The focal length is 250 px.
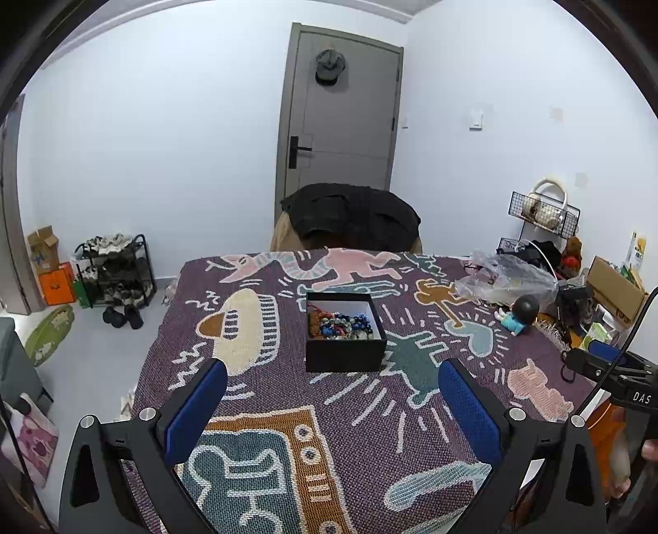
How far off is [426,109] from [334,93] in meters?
0.641

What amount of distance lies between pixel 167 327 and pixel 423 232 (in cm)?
151.7

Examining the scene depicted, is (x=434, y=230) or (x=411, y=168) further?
(x=411, y=168)

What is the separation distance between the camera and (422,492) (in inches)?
7.10

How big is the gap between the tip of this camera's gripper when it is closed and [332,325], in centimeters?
24.6

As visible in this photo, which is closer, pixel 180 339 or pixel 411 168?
pixel 180 339

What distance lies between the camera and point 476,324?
453mm

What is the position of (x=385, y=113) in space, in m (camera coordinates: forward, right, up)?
(1.562, 0.413, 1.303)

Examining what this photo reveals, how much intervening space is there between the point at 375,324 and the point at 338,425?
6.30 inches

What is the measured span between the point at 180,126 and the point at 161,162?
0.924 ft

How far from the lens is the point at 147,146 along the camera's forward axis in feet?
3.896

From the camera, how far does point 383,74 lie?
4.539 feet

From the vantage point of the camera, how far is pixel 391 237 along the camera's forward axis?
81.6cm

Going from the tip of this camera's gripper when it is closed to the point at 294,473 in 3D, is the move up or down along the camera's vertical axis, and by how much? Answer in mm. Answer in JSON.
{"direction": "down", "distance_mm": 153}

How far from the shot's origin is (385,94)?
1.478 metres

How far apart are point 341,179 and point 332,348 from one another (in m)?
1.689

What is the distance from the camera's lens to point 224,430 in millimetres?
229

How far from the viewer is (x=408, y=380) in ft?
1.065

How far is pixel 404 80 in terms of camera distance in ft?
4.584

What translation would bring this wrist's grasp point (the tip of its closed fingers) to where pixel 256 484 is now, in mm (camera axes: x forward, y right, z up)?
(52, -73, -159)

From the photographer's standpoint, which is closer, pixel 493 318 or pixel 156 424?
pixel 156 424

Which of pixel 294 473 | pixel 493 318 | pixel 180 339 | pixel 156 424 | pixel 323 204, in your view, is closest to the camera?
pixel 156 424

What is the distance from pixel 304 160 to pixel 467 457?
1.794 metres

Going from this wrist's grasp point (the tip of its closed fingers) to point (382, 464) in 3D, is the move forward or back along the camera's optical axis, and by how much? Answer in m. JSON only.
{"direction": "forward", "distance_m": 0.085}

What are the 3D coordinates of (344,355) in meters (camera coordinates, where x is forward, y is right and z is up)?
(0.316, 0.017, -0.090)

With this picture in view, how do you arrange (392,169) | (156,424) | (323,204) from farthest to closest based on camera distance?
(392,169) → (323,204) → (156,424)

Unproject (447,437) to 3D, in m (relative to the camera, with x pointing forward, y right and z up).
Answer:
(0.239, 0.139, -0.181)
